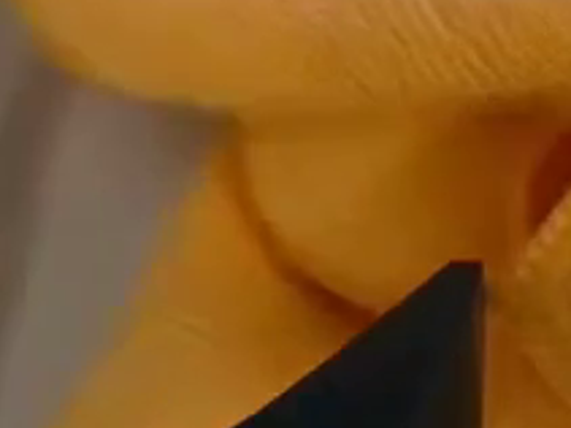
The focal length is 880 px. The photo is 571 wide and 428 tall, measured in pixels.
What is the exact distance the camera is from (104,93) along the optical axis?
0.178 meters

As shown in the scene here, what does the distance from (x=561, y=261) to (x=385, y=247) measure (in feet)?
0.112

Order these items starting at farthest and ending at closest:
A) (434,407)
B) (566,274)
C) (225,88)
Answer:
(225,88) → (566,274) → (434,407)

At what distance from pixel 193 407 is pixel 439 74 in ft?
0.222

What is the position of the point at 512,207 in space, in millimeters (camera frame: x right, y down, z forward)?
(35, -1, 132)

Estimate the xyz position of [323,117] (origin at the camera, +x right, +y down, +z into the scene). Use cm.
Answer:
(0.7, -1.6, 14.6)

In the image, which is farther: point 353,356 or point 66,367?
point 66,367

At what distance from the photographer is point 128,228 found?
168 mm

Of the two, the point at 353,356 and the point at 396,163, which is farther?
the point at 396,163

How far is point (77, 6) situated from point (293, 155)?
0.040 metres

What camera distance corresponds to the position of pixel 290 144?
15.0 cm

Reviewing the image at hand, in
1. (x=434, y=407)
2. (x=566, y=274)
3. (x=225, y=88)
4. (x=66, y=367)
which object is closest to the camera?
(x=434, y=407)

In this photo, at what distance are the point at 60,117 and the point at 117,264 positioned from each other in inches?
1.25

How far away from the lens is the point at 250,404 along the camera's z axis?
14.9cm

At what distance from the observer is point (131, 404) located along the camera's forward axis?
0.506ft

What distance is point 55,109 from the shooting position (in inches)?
7.07

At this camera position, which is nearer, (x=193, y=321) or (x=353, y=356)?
(x=353, y=356)

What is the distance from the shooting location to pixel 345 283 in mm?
146

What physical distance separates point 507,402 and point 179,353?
0.057 metres

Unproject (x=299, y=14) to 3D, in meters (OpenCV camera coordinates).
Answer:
(0.002, -0.029, 0.129)

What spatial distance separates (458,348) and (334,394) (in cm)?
1.5

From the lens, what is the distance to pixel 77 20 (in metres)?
0.148

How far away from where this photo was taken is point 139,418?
153 mm
